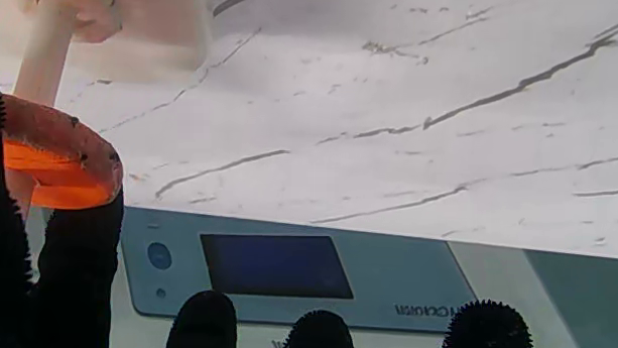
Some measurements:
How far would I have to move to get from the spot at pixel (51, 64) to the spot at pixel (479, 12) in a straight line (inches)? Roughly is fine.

4 in

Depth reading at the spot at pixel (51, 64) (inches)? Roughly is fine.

5 in

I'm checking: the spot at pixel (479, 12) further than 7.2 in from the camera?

No

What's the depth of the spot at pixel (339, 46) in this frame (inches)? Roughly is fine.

6 in

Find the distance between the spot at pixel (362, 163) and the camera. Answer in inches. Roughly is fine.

10 in

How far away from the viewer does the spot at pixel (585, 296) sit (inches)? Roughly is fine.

20 in

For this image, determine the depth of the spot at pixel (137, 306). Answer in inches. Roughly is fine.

20 in

